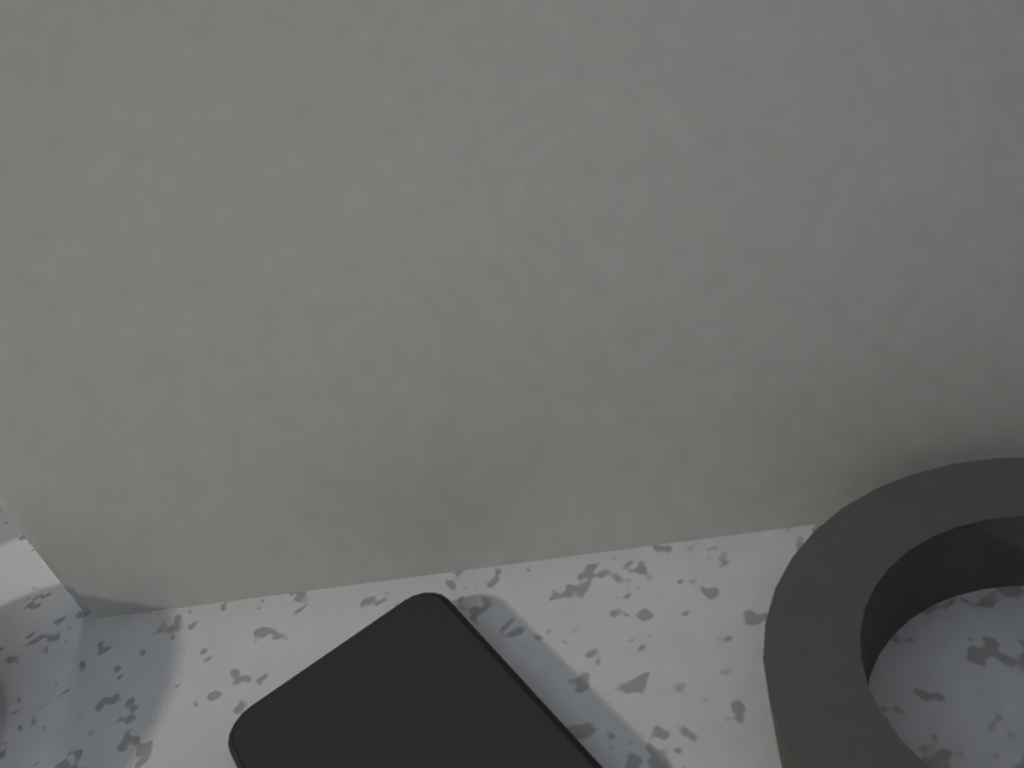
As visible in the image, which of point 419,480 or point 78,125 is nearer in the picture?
point 78,125

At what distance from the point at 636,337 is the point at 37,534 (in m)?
0.195

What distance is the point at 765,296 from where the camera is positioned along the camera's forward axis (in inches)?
8.67

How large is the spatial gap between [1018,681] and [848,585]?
0.139 feet

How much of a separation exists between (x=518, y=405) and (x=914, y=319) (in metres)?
0.098

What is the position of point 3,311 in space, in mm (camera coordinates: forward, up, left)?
(240, 19, 130)

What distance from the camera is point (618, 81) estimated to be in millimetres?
193

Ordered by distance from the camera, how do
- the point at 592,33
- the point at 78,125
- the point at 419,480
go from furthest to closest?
the point at 419,480
the point at 78,125
the point at 592,33

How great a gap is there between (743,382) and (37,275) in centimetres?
17.7

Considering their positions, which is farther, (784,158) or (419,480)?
(419,480)

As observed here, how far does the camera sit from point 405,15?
18.9cm

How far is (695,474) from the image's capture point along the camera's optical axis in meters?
0.254

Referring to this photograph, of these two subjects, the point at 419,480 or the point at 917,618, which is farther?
the point at 419,480

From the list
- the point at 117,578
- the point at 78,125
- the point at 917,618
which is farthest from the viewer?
the point at 117,578

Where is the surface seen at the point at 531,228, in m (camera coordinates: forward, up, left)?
(0.214, 0.036, -0.004)

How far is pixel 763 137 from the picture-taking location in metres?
0.198

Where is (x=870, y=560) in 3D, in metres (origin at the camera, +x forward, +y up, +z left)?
(0.217, -0.041, -0.083)

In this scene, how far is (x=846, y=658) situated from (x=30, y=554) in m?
0.294

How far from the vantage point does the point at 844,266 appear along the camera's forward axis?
8.43 inches

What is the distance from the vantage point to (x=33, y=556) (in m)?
0.350

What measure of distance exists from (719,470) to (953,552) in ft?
0.196

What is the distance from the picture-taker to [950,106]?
0.626 feet

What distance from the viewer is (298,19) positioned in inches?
7.51
